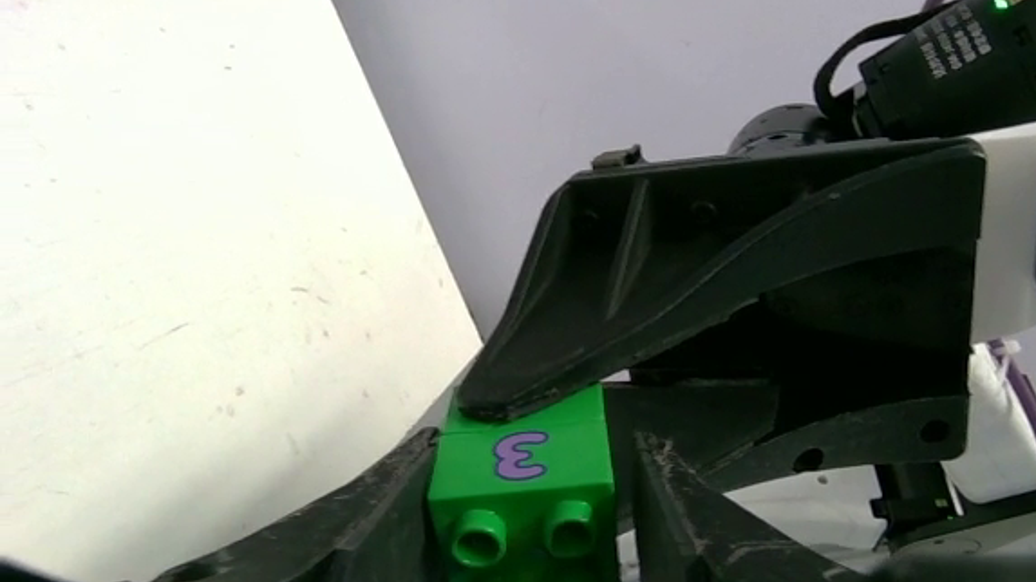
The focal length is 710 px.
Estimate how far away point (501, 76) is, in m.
0.697
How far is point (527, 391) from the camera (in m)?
0.140
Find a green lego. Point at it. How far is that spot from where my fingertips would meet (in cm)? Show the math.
Where the fingertips would meet: at (539, 446), depth ≈ 14.9 cm
Green lego: at (519, 496), depth ≈ 12.2 cm
Forward = object depth − fingertip depth = 12.2 − 14.9 = -2.7 cm
Right of the fingertips ≈ -0.2 cm
Down from the fingertips ≈ 0.5 cm
Distance = √(forward² + right² + down²) = √((-2.7)² + (-0.2)² + 0.5²) = 2.8 cm
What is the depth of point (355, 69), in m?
0.657
